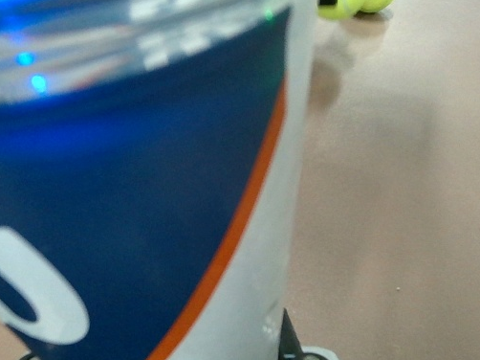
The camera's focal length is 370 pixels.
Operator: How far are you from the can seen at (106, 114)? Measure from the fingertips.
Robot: 13.9 cm
